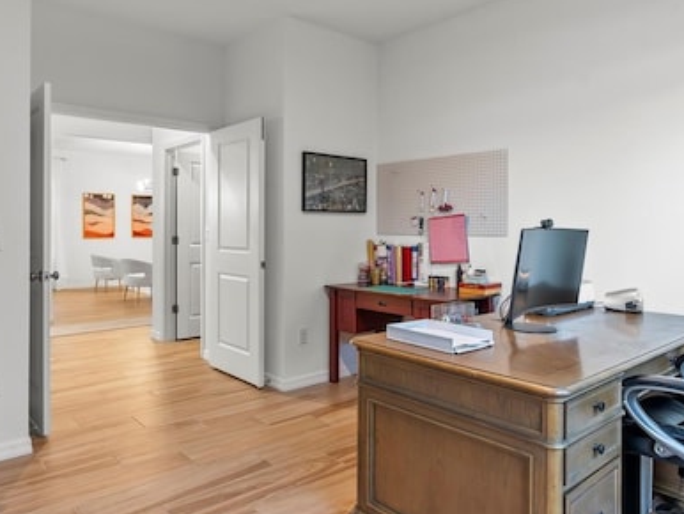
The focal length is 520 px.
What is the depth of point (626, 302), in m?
2.482
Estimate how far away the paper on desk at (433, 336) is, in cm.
179.5
